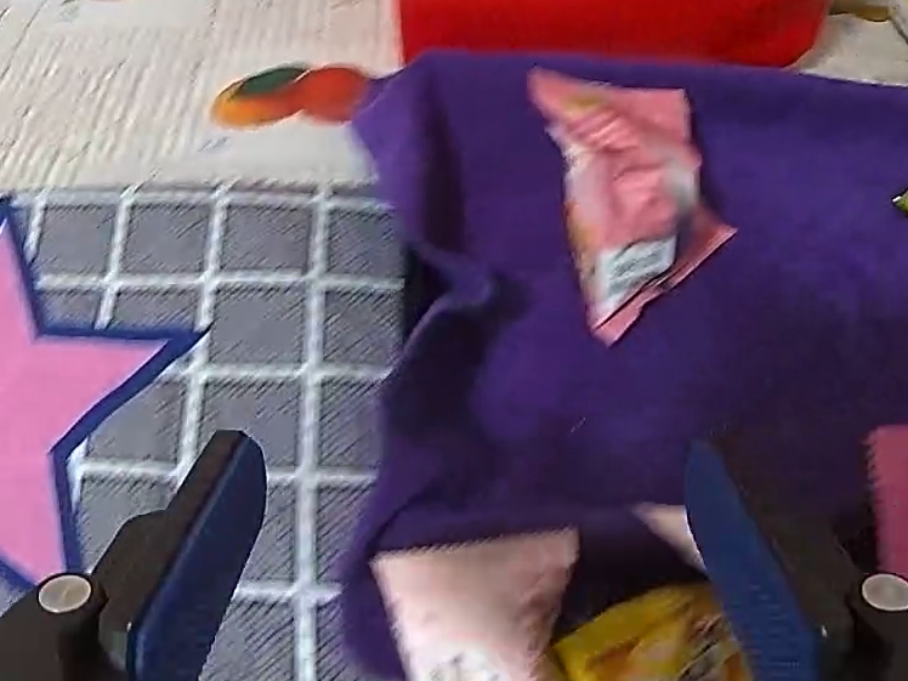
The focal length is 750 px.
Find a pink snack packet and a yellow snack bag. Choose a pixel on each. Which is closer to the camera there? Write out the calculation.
Pink snack packet: at (640, 221), depth ≈ 25.5 cm
Yellow snack bag: at (659, 659), depth ≈ 16.4 cm
Comparison: 16.4 < 25.5
Answer: yellow snack bag
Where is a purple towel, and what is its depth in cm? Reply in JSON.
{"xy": [828, 325], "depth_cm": 27.8}
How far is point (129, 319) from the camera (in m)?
0.27
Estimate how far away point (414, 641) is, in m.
0.18
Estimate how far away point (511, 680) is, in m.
0.18
